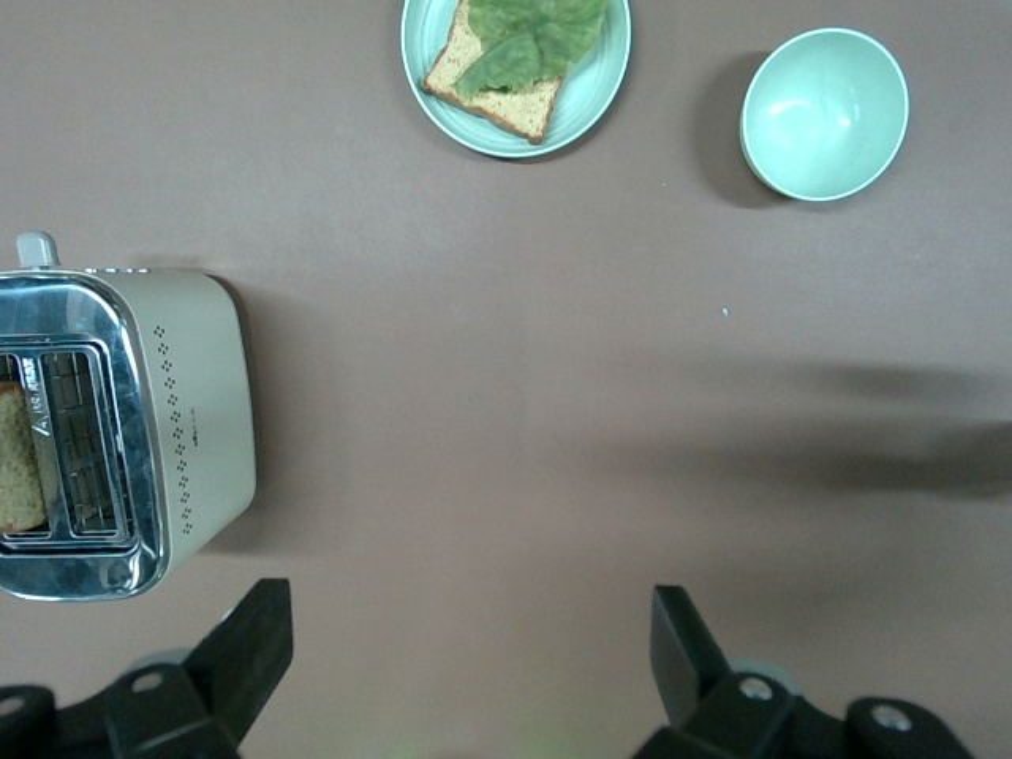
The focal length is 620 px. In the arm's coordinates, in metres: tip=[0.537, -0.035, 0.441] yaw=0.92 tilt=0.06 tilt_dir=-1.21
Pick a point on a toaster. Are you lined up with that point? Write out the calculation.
Toaster: at (119, 429)
Where the gripper would land: (516, 385)
Error right in the picture ≈ -0.284 m
Error up in the picture ≈ -0.003 m
Picture right, in the arm's axes = (cos(yaw), sin(yaw)) = (cos(0.92), sin(0.92)) = (0.606, 0.796)
Picture up, in the arm's axes = (-sin(yaw), cos(yaw)) = (-0.796, 0.606)
Move = error right · picture right + error up · picture up = -0.284 · (0.606, 0.796) + (-0.003) · (-0.796, 0.606) = (-0.170, -0.228) m
Target = tip + move = (0.537, -0.035) + (-0.170, -0.228) = (0.367, -0.263) m
Length of the move = √((-0.170)² + (-0.228)²) = 0.284 m
Lined up (within 0.02 m)? 0.284 ≥ 0.02, so no
